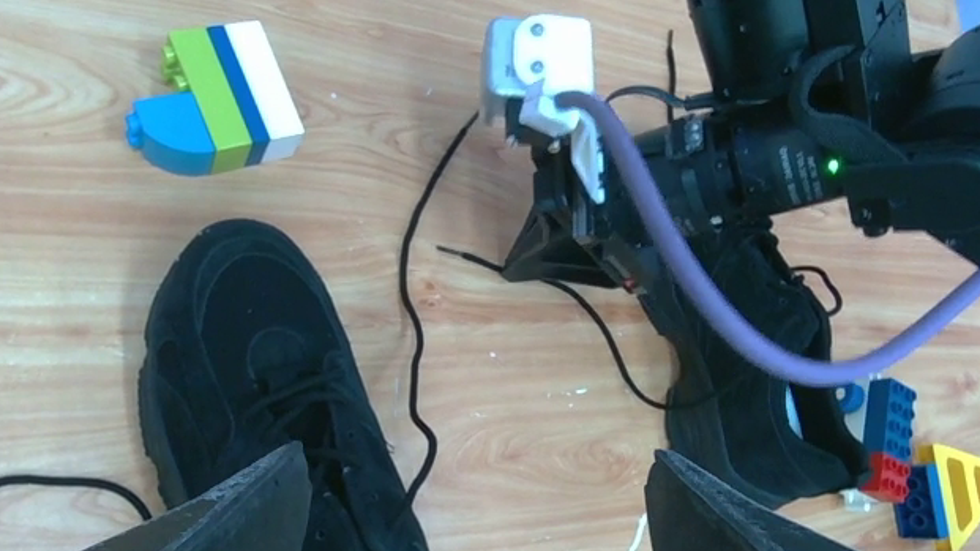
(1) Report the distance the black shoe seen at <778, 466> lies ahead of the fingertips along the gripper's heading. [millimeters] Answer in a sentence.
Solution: Along the gripper's pointing direction, the black shoe seen at <778, 466> lies ahead of the fingertips by 145 millimeters.
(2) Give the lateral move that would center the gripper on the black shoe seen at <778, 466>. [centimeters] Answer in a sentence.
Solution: In the left-right direction, the black shoe seen at <778, 466> is displaced from the claw by 19 centimeters right.
